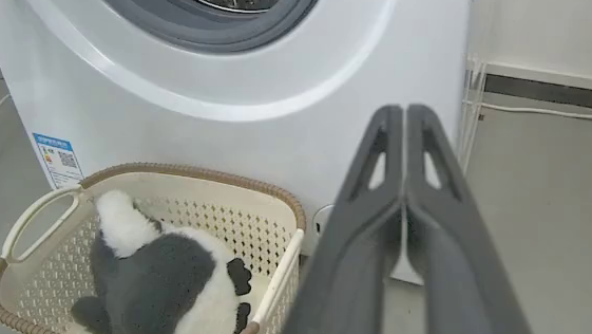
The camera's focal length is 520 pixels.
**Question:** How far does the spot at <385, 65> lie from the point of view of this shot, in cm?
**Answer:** It's about 48.8 cm away.

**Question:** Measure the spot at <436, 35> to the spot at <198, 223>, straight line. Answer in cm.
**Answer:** I'd say 42.4 cm.

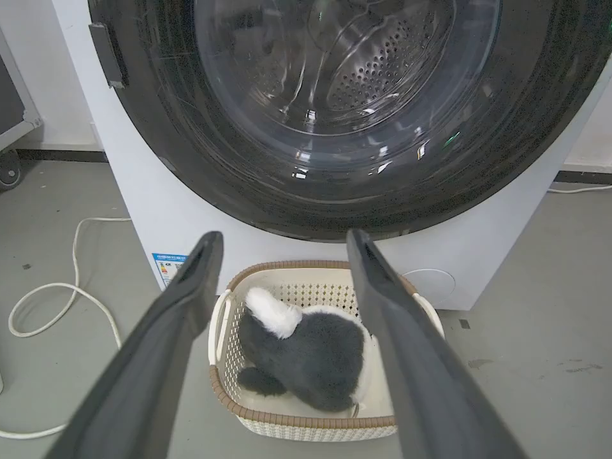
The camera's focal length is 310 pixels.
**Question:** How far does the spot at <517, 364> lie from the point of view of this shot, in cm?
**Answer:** It's about 56.6 cm away.

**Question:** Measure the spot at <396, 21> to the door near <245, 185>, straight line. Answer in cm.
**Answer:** I'd say 26.1 cm.

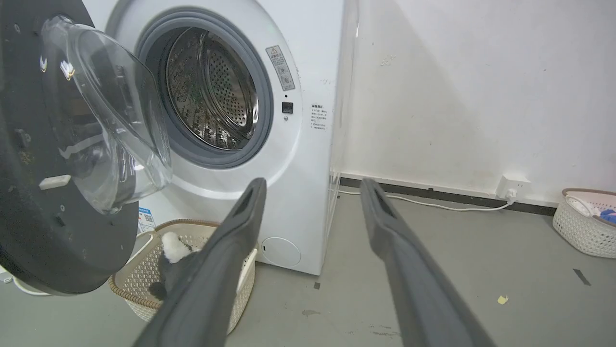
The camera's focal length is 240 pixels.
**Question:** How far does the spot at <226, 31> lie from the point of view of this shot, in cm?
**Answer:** It's about 43.5 cm away.

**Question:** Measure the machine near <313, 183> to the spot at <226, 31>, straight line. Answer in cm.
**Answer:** I'd say 33.8 cm.

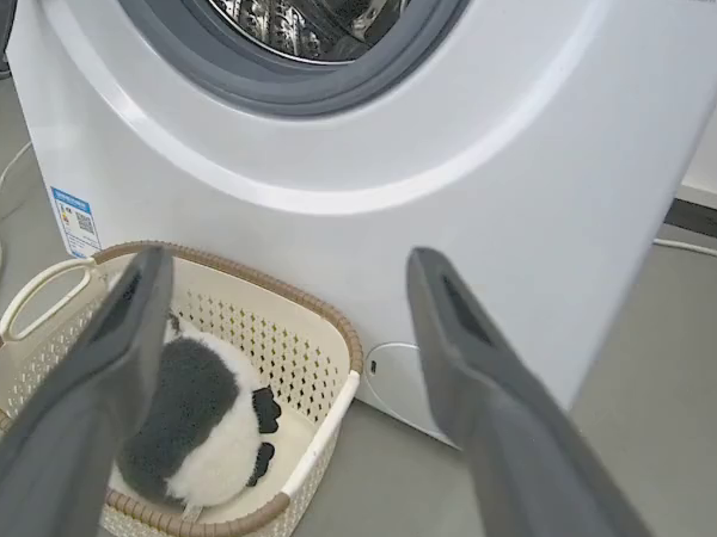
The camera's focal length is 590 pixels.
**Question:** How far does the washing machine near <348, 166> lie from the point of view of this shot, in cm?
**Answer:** It's about 46.1 cm away.

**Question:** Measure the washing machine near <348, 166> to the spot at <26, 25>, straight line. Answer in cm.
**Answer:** I'd say 35.6 cm.

